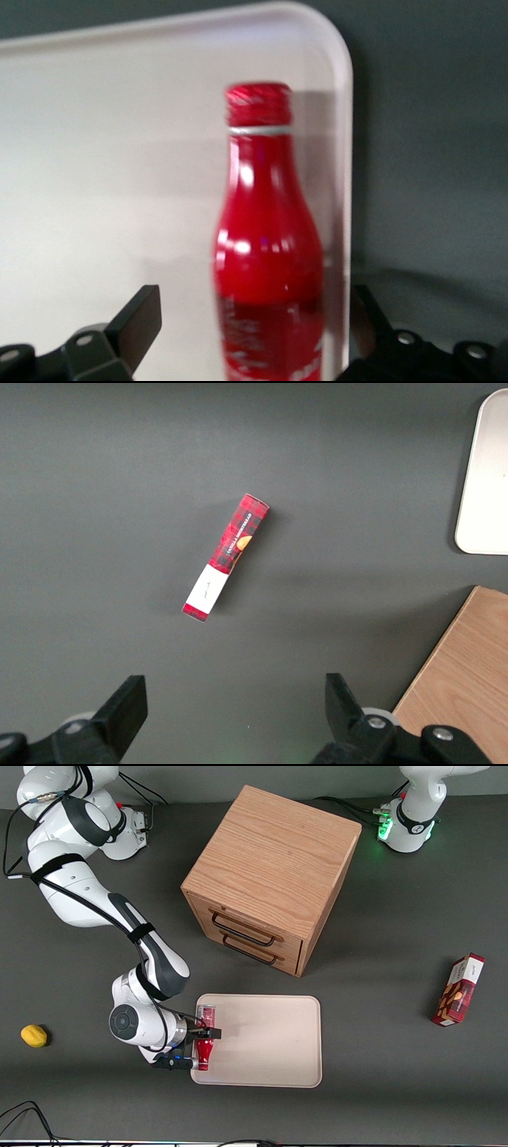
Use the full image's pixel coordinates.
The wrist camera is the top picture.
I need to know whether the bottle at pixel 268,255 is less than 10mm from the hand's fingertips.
Nope
